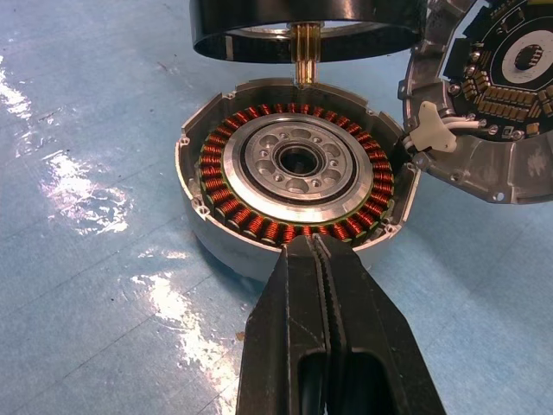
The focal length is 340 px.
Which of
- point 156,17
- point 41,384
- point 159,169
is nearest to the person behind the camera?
point 41,384

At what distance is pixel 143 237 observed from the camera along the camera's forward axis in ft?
0.466

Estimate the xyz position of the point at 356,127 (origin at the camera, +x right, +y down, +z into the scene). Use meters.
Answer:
(0.036, -0.036, 0.150)

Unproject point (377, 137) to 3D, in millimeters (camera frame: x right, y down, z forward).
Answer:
(46, -32, 152)

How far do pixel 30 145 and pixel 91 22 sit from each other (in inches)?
4.99

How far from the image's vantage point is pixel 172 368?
11.4cm

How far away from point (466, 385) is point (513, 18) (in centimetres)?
12.3

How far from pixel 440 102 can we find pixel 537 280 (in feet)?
0.291

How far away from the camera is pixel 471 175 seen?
0.373ft

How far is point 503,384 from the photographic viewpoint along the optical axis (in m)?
0.119

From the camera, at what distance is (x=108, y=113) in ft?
0.608

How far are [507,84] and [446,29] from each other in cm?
3.3

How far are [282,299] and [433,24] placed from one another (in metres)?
0.122

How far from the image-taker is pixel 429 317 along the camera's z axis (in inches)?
5.15

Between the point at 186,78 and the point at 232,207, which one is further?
the point at 186,78

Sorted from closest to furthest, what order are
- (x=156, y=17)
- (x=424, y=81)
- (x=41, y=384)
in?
(x=41, y=384), (x=424, y=81), (x=156, y=17)

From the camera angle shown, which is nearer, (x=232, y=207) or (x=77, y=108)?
(x=232, y=207)

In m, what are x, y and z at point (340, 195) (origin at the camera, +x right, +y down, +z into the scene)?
(0.024, -0.005, 0.126)

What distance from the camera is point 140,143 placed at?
174 mm

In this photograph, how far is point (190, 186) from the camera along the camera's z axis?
4.96 inches

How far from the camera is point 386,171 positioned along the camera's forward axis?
0.449 ft

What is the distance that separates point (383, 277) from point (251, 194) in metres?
0.065

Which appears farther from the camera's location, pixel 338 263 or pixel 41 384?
pixel 41 384
